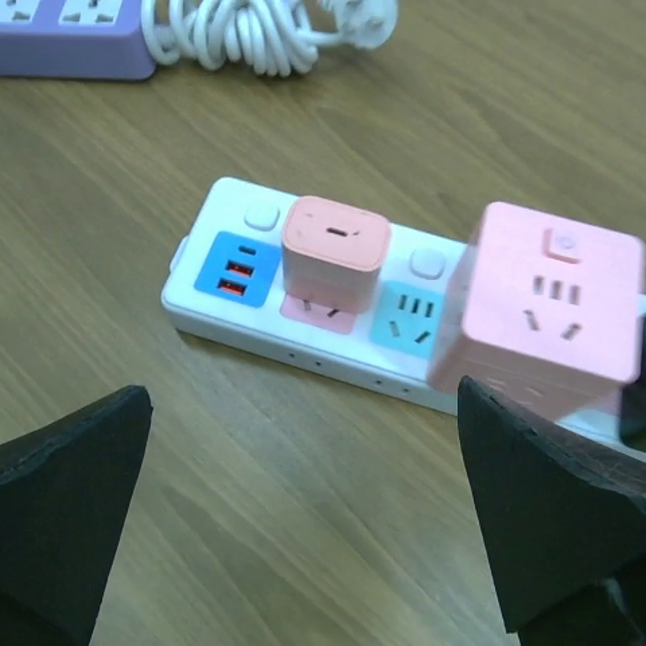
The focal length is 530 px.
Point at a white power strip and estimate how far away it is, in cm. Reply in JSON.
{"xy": [244, 209], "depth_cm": 26.1}
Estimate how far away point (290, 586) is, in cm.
22.4
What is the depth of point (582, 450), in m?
0.094
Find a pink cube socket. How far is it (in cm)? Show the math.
Pixel: (334, 242)
Opposite edges: (281, 240), (379, 268)
Apparent span = sqrt((379 - 281)**2 + (268 - 240)**2) = 102 px
Real span ~ 4.0 cm
Depth = focal length * real span / apparent span = 530 * 4.0 / 102 = 20.8 cm
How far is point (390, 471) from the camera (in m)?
0.244
